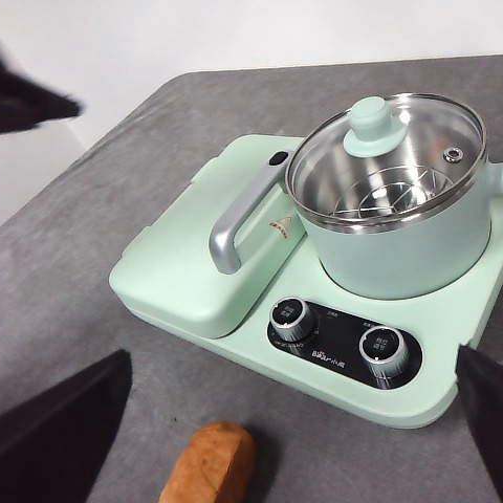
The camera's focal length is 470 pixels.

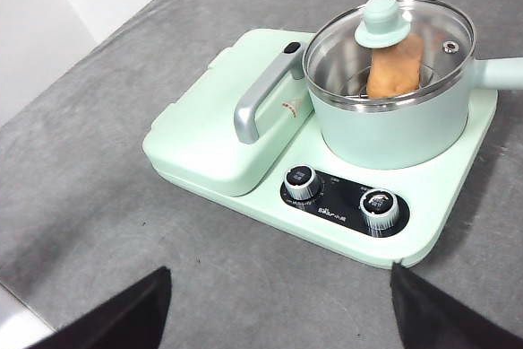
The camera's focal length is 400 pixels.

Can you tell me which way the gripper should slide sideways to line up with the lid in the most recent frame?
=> right
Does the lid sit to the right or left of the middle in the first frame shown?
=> right
